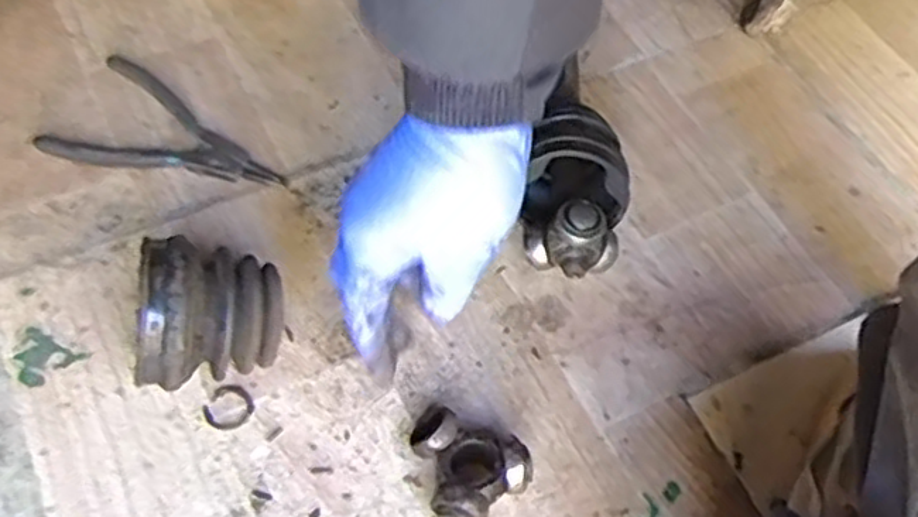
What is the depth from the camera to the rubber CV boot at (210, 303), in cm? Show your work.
Edge pixels: (176, 235), (176, 389)
Real span parallel to the image plane ≈ 8.7 cm
Span in the image = 389 − 235 = 154 px
Focal length ≈ 870 px
Depth = focal length × real span ÷ span in the image = 870 × 8.7 ÷ 154 = 49.1 cm
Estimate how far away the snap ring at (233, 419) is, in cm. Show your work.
Edge pixels: (202, 407), (255, 407)
Real span parallel to the image plane ≈ 3.1 cm
Span in the image = 255 − 202 = 53 px
Depth = focal length × real span ÷ span in the image = 870 × 3.1 ÷ 53 = 50.9 cm
